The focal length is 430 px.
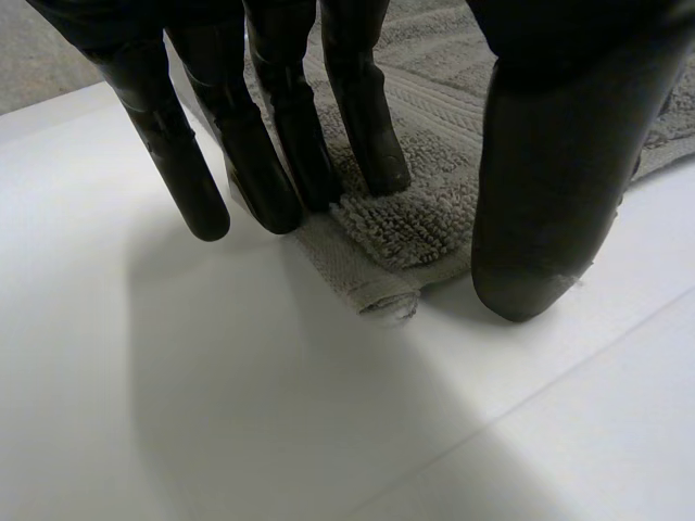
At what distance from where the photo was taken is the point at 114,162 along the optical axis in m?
0.24

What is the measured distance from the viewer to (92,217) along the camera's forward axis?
7.94 inches

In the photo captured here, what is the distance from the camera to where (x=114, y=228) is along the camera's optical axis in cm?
19.2

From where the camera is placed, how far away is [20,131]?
366 millimetres

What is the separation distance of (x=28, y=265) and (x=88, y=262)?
29 mm

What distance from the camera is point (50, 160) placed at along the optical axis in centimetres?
26.0

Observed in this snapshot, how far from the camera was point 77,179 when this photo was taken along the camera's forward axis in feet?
0.77

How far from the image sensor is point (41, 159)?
0.26 metres

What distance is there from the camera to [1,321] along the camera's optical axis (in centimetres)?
15.8

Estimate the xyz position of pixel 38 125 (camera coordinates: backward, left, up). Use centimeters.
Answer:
(-37.3, 27.4, 12.3)

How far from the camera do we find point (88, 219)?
0.20 meters

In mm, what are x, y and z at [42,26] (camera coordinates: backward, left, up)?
(-430, 311, 242)

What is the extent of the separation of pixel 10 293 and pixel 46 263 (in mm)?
18

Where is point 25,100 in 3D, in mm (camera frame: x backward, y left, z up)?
(-451, 345, 175)
